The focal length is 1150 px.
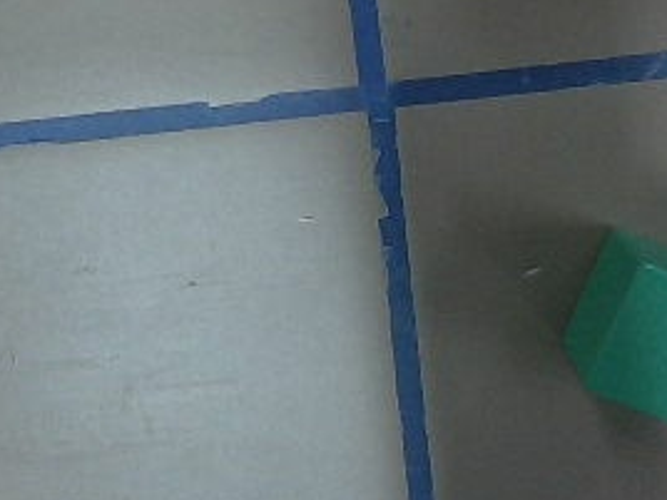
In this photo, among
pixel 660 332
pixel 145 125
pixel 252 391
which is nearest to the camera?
pixel 660 332

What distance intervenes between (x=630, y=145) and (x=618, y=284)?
5.7cm

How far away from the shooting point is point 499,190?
0.432 meters

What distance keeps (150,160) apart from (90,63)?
4.2 cm

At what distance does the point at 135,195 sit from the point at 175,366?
6.9cm

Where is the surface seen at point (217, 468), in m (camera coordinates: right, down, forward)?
(-0.045, 0.085, 0.465)

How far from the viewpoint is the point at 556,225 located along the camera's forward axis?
0.436m

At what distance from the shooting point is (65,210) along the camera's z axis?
17.18 inches

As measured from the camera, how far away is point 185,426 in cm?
46.0

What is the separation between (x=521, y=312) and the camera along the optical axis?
0.445 meters

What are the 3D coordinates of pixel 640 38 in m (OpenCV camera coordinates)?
(0.113, -0.077, 0.416)

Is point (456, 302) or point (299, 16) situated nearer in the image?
point (299, 16)

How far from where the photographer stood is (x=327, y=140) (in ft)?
1.404

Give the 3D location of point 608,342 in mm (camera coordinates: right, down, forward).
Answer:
(93, 31, 397)

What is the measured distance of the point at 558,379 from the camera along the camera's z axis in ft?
1.485

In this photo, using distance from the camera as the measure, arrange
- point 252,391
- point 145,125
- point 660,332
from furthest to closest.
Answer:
point 252,391
point 145,125
point 660,332

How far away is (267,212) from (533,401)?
0.127 m

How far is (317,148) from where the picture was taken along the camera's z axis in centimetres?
42.9

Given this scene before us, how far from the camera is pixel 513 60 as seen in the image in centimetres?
41.9

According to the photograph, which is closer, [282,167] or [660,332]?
[660,332]

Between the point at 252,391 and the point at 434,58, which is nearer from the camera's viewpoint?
the point at 434,58

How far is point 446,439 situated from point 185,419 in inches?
4.01
